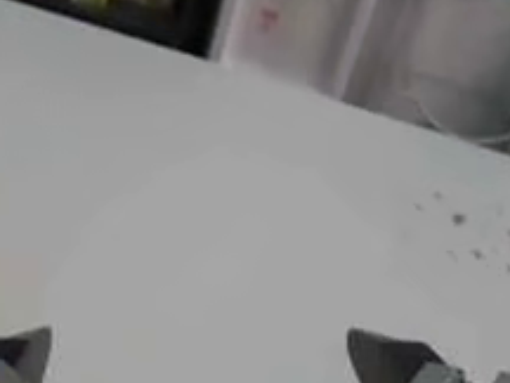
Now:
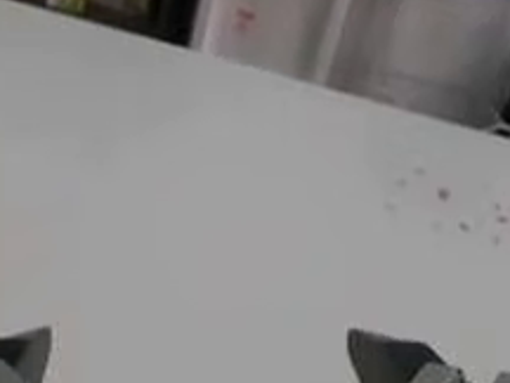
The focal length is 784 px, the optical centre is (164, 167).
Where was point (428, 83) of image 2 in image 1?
[452, 86]
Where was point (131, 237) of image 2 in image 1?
[148, 261]
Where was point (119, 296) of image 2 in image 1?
[134, 323]
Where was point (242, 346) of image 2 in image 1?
[253, 377]
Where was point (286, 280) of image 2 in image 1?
[300, 308]
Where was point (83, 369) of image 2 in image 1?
out of view
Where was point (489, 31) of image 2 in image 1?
out of view
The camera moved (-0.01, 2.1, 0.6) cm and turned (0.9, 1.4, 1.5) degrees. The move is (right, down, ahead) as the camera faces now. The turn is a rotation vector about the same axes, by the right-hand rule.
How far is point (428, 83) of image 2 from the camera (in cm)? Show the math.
Same point in image 1: (452, 86)
Lens distortion: small
With the camera's turn undone = (452, 86) rotated by (-0.9, -1.4, -1.5) degrees = (428, 92)
Parallax in y = 92 - 83 = 9 px, too small to triangulate
Depth by eye ≈ 190.1 cm
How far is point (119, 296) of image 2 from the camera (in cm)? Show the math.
Same point in image 1: (134, 323)
Lens distortion: small
With the camera's turn undone = (134, 323) rotated by (-0.9, -1.4, -1.5) degrees = (119, 337)
Parallax in y = 337 - 296 = 41 px
Pixels from centre = 337 - 167 = 170 px
Depth = (focal length × move down - pixels from centre × move ahead) / parallax = (784 × 2.1 - 170 × 0.6) / 41 = (1646.4 - 102) / 41 = 1544.4 / 41 = 37.7 cm
